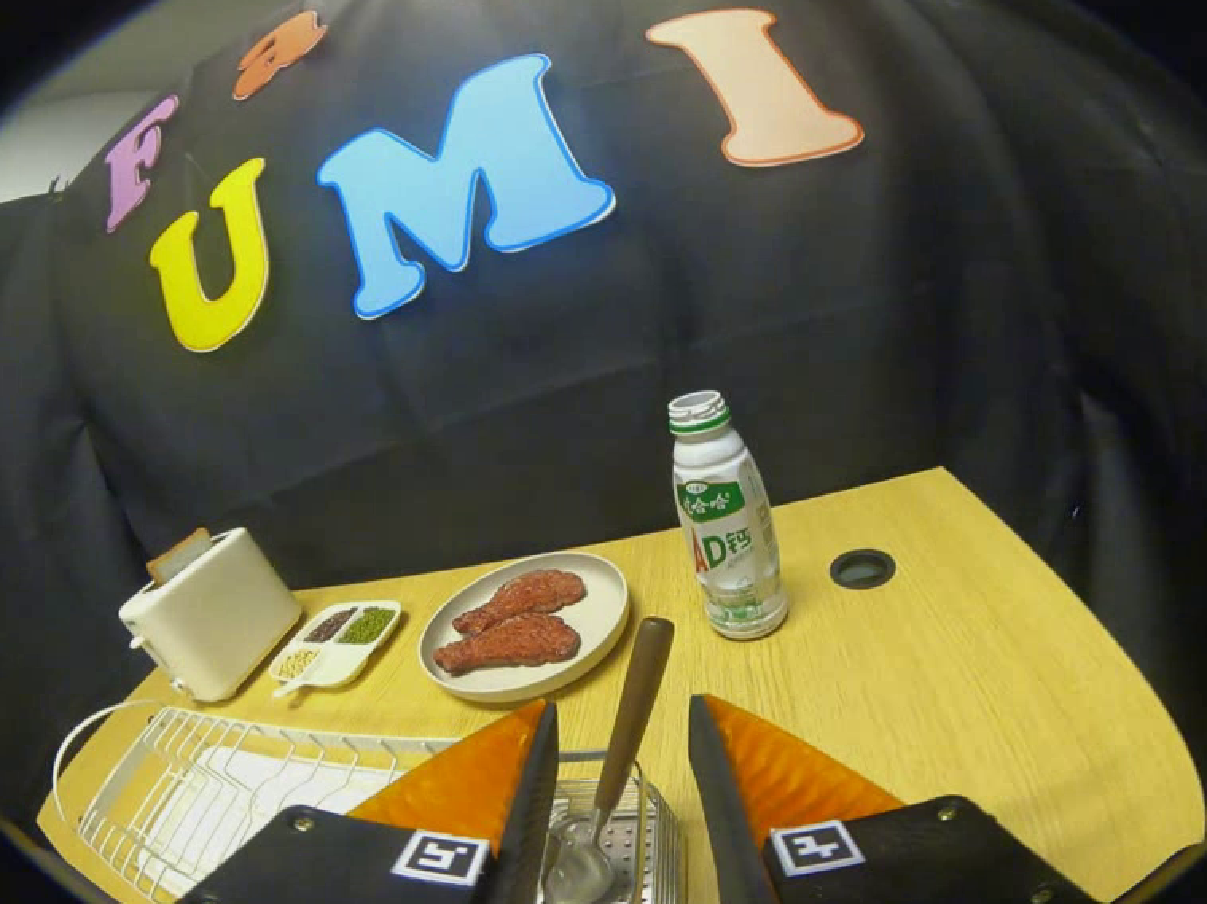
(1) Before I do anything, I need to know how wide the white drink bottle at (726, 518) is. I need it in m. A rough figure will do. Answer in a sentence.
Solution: The real-world width of the white drink bottle at (726, 518) is close to 0.06 metres.
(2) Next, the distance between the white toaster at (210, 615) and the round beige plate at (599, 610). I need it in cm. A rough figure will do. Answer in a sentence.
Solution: The distance from the white toaster at (210, 615) to the round beige plate at (599, 610) is 48 centimetres.
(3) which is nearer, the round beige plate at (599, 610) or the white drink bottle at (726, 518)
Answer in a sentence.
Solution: For the round beige plate at (599, 610) versus the white drink bottle at (726, 518), closer to the camera is the white drink bottle.
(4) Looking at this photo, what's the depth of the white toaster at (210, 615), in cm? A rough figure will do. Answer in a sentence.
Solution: The distance between the lens and the white toaster at (210, 615) is 47 centimetres.
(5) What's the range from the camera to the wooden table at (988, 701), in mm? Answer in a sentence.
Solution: In this image, the depth of the wooden table at (988, 701) is roughly 224 millimetres.
